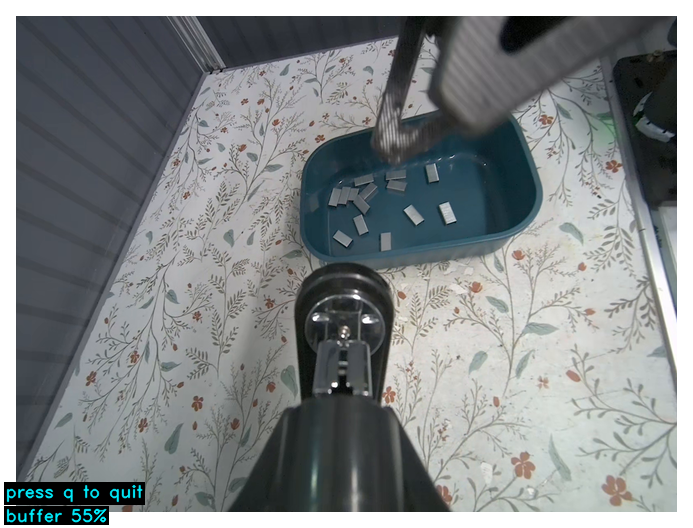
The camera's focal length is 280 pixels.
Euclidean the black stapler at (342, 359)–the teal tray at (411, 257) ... 235 millimeters
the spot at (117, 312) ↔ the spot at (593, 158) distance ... 682 millimeters
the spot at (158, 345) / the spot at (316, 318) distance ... 398 millimeters
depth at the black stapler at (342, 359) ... 79 millimeters
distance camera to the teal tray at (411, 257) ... 302 millimeters
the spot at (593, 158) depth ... 334 millimeters
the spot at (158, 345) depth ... 385 millimeters
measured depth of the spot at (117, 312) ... 426 millimeters
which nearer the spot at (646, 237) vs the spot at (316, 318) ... the spot at (316, 318)
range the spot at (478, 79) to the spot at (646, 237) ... 357 millimeters
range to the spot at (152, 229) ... 477 millimeters
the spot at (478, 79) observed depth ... 62 millimeters
